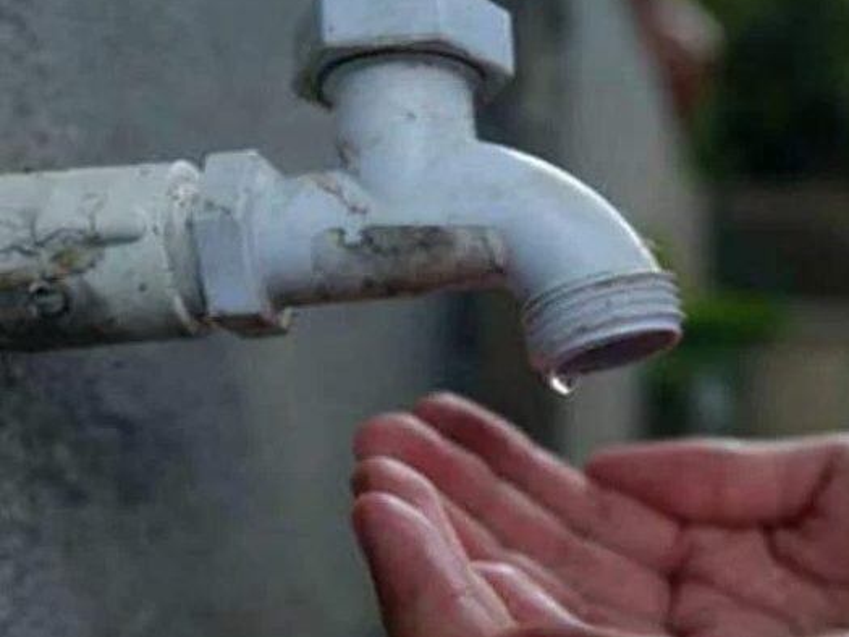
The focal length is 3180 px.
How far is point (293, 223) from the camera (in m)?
0.524
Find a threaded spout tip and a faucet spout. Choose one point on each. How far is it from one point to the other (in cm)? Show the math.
Threaded spout tip: pixel (602, 324), depth ≈ 51.4 cm
Faucet spout: pixel (508, 201), depth ≈ 52.9 cm
Difference in the image plane ≈ 2.6 cm
Depth difference = 52.9 - 51.4 = 1.5 cm
Straight-line distance = sqrt(difference in the image plane^2 + depth difference^2) = sqrt(2.6^2 + 1.5^2) = 3.0 cm
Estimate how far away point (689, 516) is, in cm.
69.6
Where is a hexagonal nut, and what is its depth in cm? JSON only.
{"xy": [235, 244], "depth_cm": 51.9}
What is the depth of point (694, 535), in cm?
69.7
